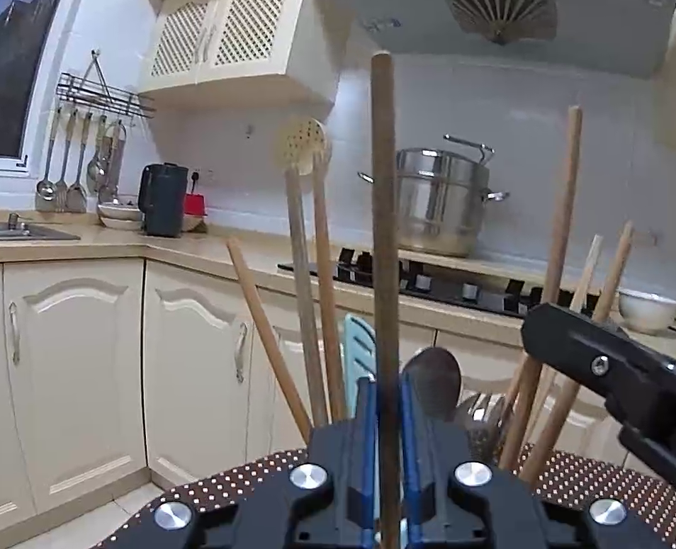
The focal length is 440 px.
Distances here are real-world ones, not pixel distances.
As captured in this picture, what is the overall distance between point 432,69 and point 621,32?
0.627m

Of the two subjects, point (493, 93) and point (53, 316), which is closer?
point (53, 316)

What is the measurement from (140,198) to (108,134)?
412 millimetres

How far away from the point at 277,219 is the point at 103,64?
36.40 inches

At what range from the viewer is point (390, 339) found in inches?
4.92

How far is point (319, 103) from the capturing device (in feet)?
4.743

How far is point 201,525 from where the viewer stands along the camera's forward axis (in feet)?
0.217

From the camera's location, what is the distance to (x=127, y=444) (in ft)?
3.666

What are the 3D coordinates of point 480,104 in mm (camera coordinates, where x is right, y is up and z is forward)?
(430, 528, 1222)

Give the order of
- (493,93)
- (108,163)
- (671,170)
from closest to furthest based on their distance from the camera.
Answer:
(671,170)
(493,93)
(108,163)

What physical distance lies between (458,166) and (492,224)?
0.348 metres

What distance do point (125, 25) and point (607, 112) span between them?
1.727m

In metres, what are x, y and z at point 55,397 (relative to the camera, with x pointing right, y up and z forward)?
(-0.706, -0.294, 0.884)

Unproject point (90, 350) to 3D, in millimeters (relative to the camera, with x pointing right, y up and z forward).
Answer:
(-637, -188, 975)

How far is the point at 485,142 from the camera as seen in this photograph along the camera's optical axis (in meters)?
1.223

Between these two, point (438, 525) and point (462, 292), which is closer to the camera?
point (438, 525)

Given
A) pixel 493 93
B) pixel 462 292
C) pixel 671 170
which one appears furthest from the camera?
pixel 493 93

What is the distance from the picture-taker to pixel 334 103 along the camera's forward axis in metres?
1.445

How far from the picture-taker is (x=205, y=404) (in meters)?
1.028

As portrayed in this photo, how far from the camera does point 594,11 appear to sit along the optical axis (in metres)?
0.766

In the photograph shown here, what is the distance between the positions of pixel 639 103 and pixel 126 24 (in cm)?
181.4

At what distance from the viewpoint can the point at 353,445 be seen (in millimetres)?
89

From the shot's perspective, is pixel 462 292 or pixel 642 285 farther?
pixel 642 285
